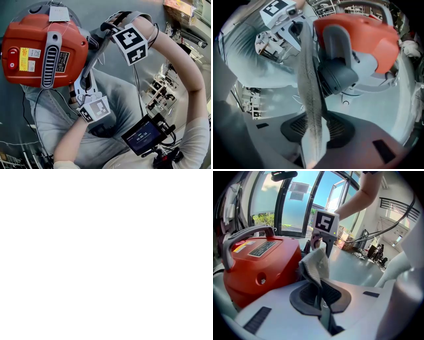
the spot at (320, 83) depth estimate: 8 cm
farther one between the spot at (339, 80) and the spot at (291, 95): the spot at (291, 95)
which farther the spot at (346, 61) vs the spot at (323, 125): the spot at (323, 125)
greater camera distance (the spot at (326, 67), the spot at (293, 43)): the spot at (293, 43)
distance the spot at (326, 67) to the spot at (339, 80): 3 cm
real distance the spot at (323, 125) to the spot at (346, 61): 47 cm
